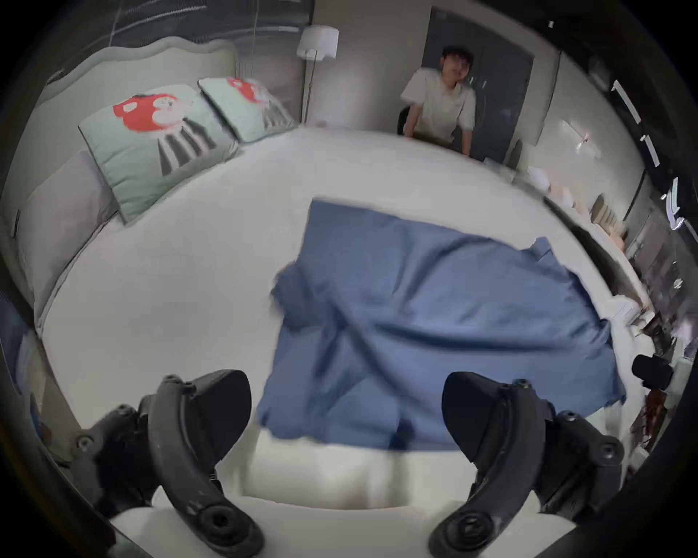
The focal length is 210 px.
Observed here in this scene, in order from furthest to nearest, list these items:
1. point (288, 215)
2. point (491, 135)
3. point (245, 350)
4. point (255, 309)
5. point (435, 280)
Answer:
point (491, 135) > point (288, 215) > point (435, 280) > point (255, 309) > point (245, 350)

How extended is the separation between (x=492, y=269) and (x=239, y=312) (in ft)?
1.099

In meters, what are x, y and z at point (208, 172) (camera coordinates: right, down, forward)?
(-0.369, -0.277, 0.410)

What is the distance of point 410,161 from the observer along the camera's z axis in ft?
2.036

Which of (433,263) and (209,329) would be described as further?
(433,263)

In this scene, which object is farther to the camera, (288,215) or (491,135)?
(491,135)

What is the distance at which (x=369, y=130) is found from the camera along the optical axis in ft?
6.895

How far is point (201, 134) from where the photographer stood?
0.355 metres

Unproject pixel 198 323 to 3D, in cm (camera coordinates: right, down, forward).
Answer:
(-15.2, 4.5, 16.9)

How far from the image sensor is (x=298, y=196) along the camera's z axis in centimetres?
34.1

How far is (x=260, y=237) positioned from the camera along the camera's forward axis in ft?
0.847

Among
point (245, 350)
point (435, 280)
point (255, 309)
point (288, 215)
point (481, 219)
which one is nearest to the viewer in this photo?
point (245, 350)

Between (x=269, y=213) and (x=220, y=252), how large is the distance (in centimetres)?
10.2

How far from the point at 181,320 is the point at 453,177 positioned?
78.7 cm

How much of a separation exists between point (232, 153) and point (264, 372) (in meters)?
0.613

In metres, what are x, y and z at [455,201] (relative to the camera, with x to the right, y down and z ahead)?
(0.253, -0.184, 0.432)

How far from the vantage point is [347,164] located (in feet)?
1.617

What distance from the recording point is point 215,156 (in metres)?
0.410

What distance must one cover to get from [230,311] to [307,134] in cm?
90.6

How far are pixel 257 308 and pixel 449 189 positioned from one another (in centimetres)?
55.0

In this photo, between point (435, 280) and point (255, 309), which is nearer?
point (255, 309)

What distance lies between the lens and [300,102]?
1796mm

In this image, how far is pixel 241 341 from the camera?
0.545 feet
